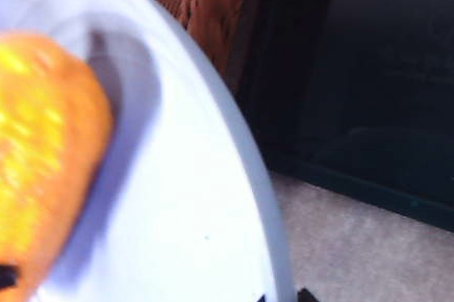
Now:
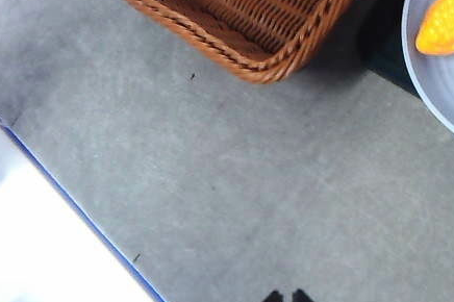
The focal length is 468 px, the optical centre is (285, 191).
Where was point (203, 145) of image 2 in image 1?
hidden
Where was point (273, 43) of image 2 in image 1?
hidden
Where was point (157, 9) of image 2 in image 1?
hidden
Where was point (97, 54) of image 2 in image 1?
hidden
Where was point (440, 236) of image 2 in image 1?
out of view
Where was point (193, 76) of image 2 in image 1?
hidden
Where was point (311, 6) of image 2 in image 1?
hidden
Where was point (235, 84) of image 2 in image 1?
hidden
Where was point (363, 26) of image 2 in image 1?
hidden
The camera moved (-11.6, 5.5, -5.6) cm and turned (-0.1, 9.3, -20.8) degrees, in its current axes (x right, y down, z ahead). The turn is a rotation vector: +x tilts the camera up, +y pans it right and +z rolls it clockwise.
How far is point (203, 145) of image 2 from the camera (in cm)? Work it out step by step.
In image 1: hidden, so can't triangulate
Estimated depth ≈ 37.9 cm
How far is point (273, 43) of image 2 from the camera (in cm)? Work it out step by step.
In image 1: hidden, so can't triangulate
Estimated depth ≈ 37.4 cm
